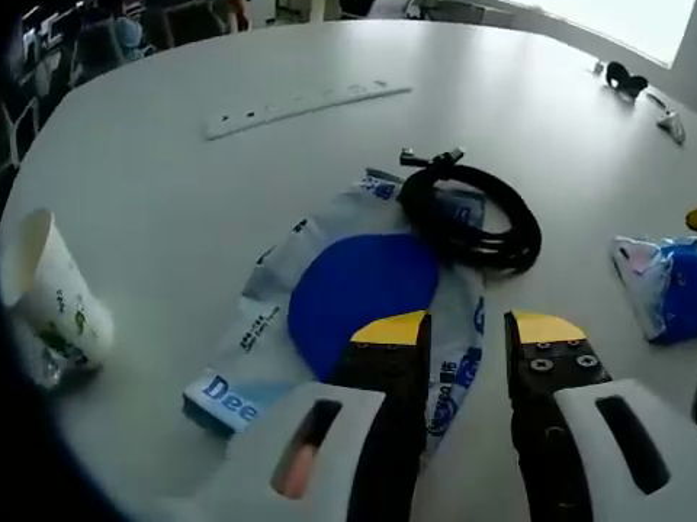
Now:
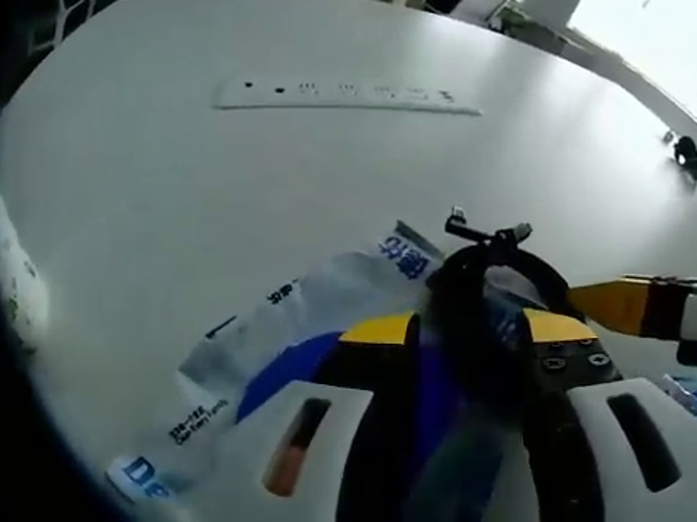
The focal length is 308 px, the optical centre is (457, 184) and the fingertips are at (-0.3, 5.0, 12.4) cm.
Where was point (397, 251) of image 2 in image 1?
[371, 185]
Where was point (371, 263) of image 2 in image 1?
[355, 196]
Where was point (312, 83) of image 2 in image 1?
[272, 103]
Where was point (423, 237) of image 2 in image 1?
[386, 172]
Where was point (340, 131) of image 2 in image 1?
[306, 128]
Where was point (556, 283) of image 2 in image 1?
[503, 187]
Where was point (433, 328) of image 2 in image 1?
[408, 226]
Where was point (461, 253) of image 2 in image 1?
[414, 175]
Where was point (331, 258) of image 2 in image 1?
[328, 199]
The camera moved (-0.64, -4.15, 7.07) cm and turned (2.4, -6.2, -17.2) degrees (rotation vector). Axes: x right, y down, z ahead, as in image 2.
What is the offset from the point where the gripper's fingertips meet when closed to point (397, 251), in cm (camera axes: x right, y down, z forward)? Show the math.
Same point in image 1: (371, 185)
Lens distortion: small
Without the rotation = (371, 185) rotated by (-2.4, 6.2, 17.2) degrees = (407, 178)
Shift in y = 178 − 251 = -73 px
Pixels from centre = 178 − 184 = -6 px
Depth = (focal length × move down − pixels from centre × move ahead) ÷ shift = (308 × (-4.15) − (-6) × 7.07) ÷ (-73) = (-1278.2 − (-42.42)) ÷ (-73) = -1235.78 ÷ (-73) = 16.9 cm
Right of the camera ≈ -3.5 cm
Down from the camera ≈ 3.8 cm
Offset = (right, down, depth) − fingertips = (-3.5, 3.8, 16.9) − (-0.3, 5.0, 12.4) = (-3.2, -1.2, 4.5) cm
Between the fingers? no
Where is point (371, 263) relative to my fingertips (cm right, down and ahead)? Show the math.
Same point in image 1: (355, 196)
Lens distortion: small
Without the rotation = (355, 196) rotated by (-2.4, 6.2, 17.2) degrees = (389, 183)
Shift in y = 183 − 263 = -80 px
Pixels from centre = 183 − 184 = -1 px
Depth = (focal length × move down − pixels from centre × move ahead) ÷ shift = (308 × (-4.15) − (-1) × 7.07) ÷ (-80) = (-1278.2 − (-7.07)) ÷ (-80) = -1271.13 ÷ (-80) = 15.9 cm
Right of the camera ≈ -4.7 cm
Down from the camera ≈ 4.3 cm
Offset = (right, down, depth) − fingertips = (-4.7, 4.3, 15.9) − (-0.3, 5.0, 12.4) = (-4.4, -0.7, 3.5) cm
Between the fingers? no
